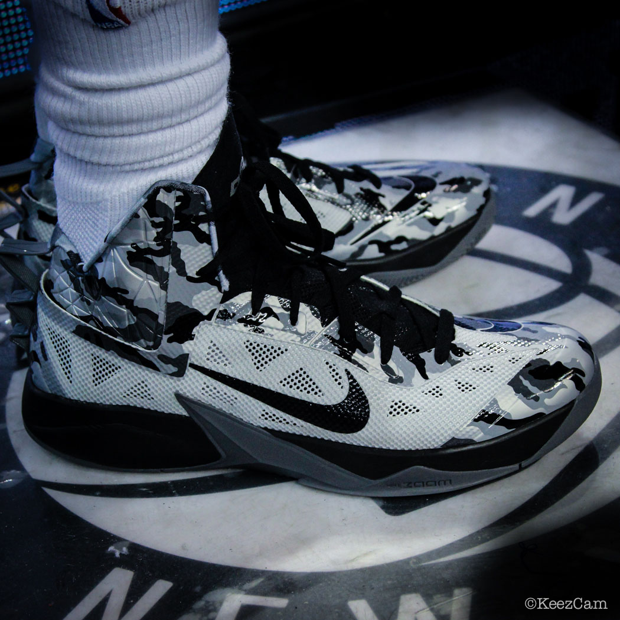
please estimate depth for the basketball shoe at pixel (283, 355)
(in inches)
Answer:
23.4 inches.
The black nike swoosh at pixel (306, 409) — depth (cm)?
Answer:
Depth: 60.2 centimetres.
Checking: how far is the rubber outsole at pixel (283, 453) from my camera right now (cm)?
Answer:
It's 61.8 centimetres away.
